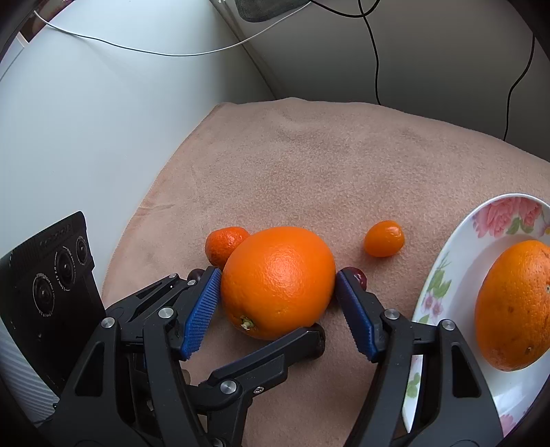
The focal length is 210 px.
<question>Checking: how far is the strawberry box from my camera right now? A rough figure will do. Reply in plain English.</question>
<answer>This photo doesn't show any strawberry box.</answer>
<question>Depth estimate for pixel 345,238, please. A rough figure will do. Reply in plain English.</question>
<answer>In this image, the depth of pixel 345,238 is roughly 15 cm.</answer>
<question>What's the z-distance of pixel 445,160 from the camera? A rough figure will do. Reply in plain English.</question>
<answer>The depth at pixel 445,160 is 13 cm.</answer>
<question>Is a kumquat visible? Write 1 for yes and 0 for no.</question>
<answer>1</answer>
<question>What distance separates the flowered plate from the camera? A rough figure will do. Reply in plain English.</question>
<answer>From the lens, the flowered plate is about 9 cm away.</answer>
